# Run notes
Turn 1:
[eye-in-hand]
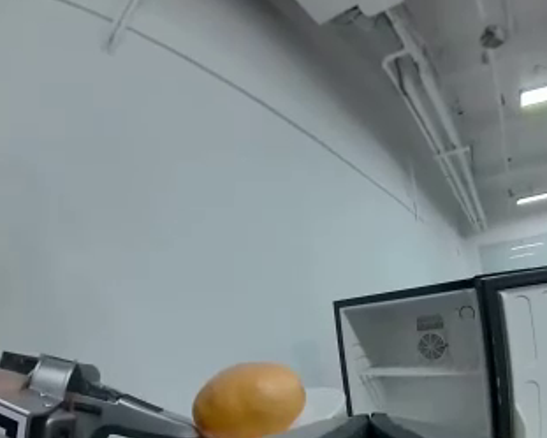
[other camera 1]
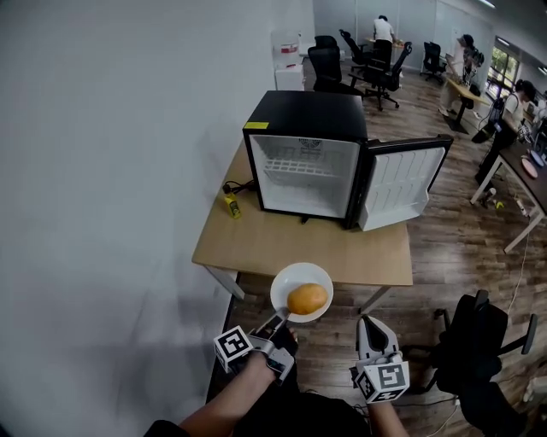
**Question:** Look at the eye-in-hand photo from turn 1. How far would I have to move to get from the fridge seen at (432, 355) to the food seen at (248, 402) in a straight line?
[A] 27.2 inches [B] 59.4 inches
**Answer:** A

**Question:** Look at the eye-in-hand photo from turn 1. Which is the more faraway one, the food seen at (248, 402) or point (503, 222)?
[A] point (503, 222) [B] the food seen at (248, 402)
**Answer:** A

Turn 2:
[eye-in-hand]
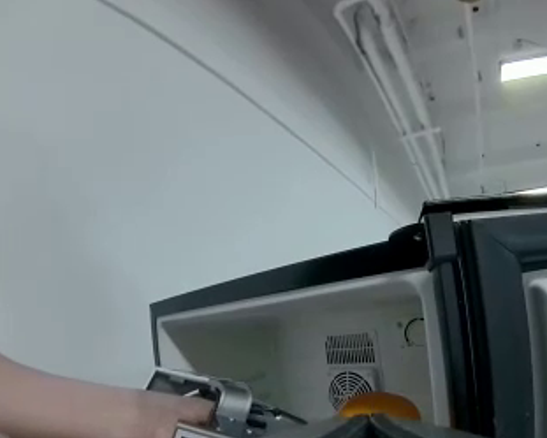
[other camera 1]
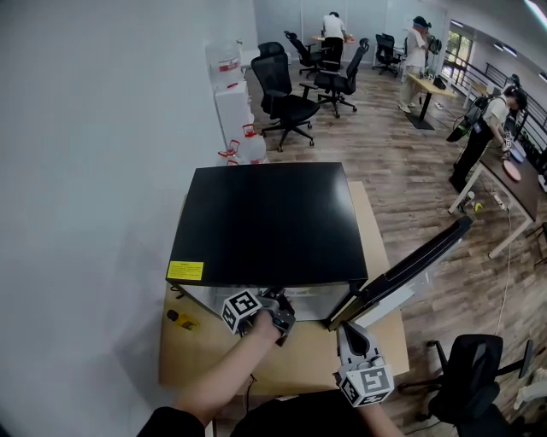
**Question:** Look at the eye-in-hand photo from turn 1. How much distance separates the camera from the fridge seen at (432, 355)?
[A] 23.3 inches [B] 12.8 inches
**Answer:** A

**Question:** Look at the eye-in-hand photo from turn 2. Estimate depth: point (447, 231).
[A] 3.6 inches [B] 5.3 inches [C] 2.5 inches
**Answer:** A

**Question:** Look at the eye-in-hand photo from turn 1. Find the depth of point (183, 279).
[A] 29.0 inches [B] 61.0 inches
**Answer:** A

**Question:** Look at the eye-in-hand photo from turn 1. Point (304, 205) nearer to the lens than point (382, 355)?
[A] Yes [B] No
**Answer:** B

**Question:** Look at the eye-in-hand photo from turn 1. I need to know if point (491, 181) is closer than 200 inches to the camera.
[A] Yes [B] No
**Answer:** A

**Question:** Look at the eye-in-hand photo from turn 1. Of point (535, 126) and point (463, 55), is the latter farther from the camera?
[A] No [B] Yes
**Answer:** A

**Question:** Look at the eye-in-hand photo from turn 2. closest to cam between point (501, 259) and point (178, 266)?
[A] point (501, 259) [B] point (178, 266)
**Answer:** A

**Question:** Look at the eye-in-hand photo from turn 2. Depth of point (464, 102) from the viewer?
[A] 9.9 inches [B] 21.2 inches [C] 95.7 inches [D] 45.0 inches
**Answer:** C

